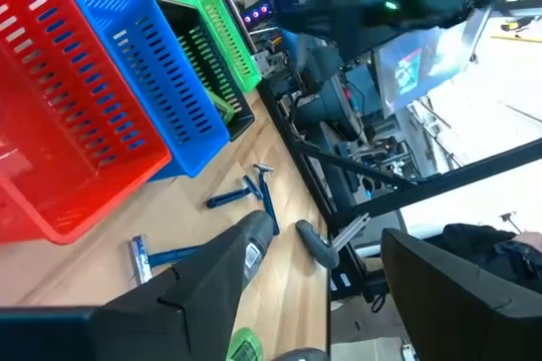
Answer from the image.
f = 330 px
### What planar nudge makes the fingers point straight at the black basket at (x=185, y=19), in cm? Number only. Use signs: + is right and up.
(-14.3, 11.4)

### How far off is the blue basket at (x=128, y=24) from the fingertips in each gripper direction, in cm? Number only. Count right and up and forward as positive.
(-16.9, 9.6, 26.5)

### How far forward is the black basket at (x=185, y=19), measured from the fingertips along where the gripper points, in cm? Number only.
37.6

### Give the along-axis distance from the fingertip plane to the red basket at (x=64, y=148). Measure in cm. Number only.
12.9

